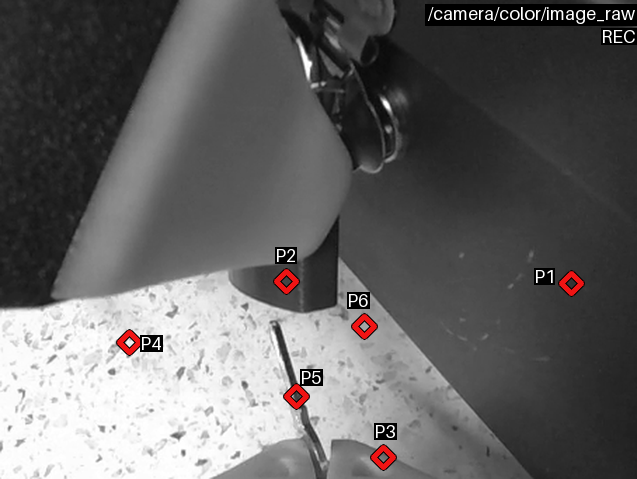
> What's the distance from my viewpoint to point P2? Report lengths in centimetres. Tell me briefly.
I'd estimate 7.8 cm.
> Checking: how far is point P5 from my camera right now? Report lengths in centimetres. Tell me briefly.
12.6 cm from the camera.
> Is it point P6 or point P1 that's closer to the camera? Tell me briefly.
Point P1 sits closer.
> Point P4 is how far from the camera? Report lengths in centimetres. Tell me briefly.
Roughly 14.2 cm.
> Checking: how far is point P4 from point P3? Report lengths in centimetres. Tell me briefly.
approx 8.5 cm
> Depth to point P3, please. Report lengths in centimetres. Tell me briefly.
It's roughly 8.2 cm from the lens.
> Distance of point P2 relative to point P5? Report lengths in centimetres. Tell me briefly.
5.7 cm or so.
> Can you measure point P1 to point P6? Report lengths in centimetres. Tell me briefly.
Just about 6.9 cm.
